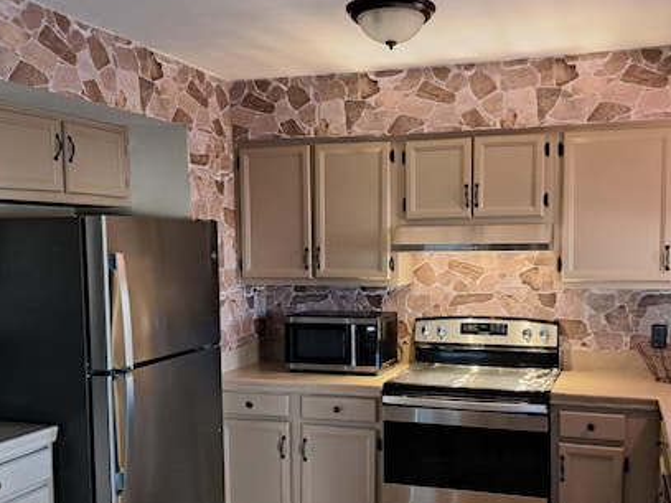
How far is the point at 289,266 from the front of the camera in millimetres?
3779

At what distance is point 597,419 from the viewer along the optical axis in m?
2.92

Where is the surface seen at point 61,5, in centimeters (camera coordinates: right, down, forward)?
(-99, -89, 274)

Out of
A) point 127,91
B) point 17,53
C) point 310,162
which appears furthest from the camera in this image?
point 310,162

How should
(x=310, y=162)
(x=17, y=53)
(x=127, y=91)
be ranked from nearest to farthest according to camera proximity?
(x=17, y=53), (x=127, y=91), (x=310, y=162)

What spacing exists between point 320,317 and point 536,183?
124 centimetres

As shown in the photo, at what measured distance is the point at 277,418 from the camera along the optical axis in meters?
3.47

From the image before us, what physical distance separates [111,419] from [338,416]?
110cm

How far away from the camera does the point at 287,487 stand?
3.46 m

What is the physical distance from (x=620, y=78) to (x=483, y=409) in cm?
163

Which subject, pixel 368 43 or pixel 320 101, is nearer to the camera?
pixel 368 43

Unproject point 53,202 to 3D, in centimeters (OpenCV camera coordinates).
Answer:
(-118, -20, 314)

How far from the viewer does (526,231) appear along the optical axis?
11.0 ft

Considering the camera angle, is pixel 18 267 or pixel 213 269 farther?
pixel 213 269

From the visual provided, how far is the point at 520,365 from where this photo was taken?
3573mm

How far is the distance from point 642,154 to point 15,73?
254cm

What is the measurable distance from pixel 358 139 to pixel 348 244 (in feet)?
1.74

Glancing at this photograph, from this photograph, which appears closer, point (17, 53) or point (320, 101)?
point (17, 53)

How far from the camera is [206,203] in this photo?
3699 mm

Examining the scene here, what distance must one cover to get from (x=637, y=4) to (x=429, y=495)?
2.18 meters

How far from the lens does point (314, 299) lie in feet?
13.3

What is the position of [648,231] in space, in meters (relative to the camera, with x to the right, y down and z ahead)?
(1.40, -0.09, 3.15)

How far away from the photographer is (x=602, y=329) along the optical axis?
3.49 m
